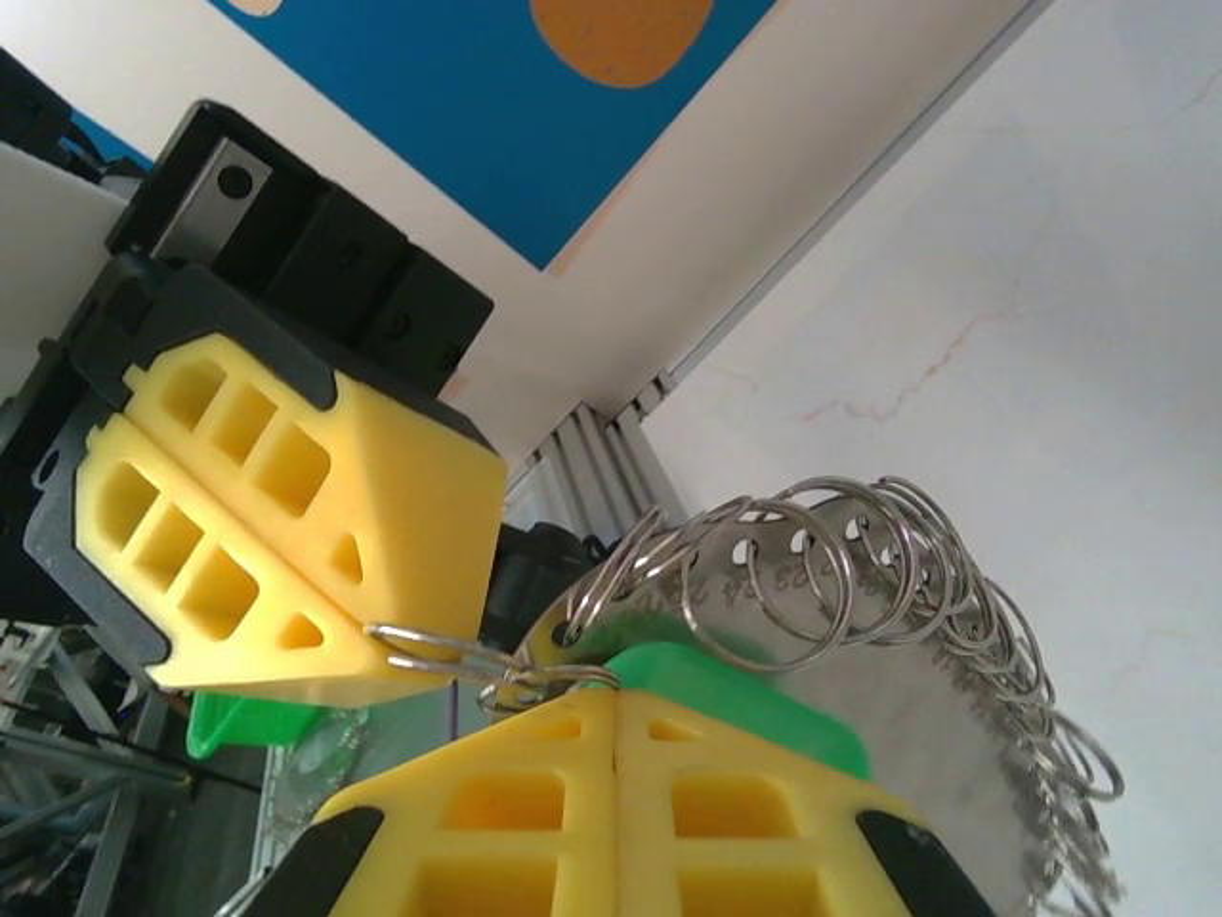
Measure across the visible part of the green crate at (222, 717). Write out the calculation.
True span ~ 12.8 cm
Edges: (190, 723), (298, 737)
Apparent span = sqrt((298 - 190)**2 + (737 - 723)**2) = 109 px
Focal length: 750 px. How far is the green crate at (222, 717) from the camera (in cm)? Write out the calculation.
Depth = focal length * true span / apparent span = 750 * 12.8 / 109 = 88.1 cm
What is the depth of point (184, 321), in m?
0.114
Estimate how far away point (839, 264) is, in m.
0.595
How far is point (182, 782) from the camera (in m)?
3.412
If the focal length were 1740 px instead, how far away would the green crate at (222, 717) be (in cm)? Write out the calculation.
Depth = focal length * true span / apparent span = 1740 * 12.8 / 109 = 204.3 cm
